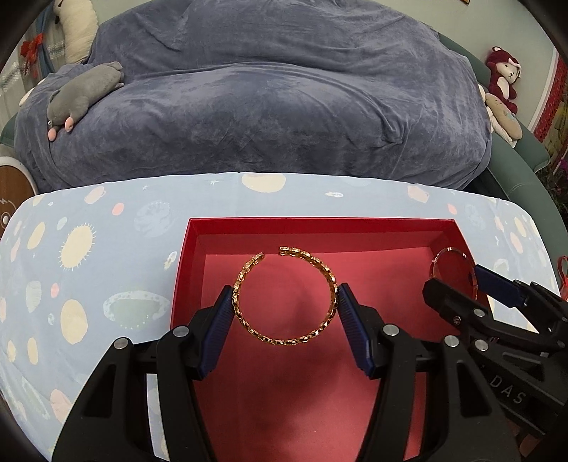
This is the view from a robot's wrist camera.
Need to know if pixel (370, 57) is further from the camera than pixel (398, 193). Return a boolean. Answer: true
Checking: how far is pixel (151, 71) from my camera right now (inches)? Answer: 28.1 inches
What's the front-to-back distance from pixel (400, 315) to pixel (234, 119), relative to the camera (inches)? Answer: 15.2 inches
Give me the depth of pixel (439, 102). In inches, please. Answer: 25.7 inches
